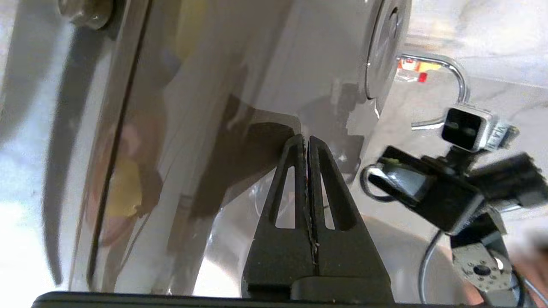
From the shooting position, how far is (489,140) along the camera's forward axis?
0.286 meters

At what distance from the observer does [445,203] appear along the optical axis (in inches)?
10.96

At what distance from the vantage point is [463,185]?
0.901ft

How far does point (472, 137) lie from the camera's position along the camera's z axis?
29.6 cm

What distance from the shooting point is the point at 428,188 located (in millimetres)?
289

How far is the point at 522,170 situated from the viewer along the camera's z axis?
28.5 centimetres

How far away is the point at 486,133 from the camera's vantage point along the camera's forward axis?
0.286m

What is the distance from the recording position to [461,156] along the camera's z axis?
0.306 meters
